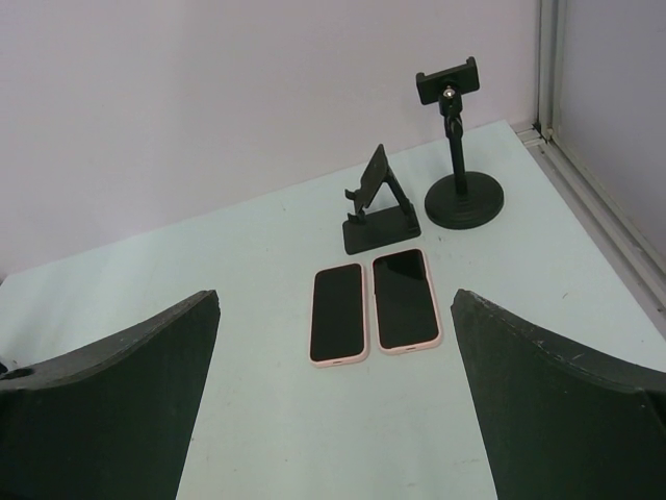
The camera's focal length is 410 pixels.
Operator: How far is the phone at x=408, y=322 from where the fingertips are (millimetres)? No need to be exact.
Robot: approx 350 mm
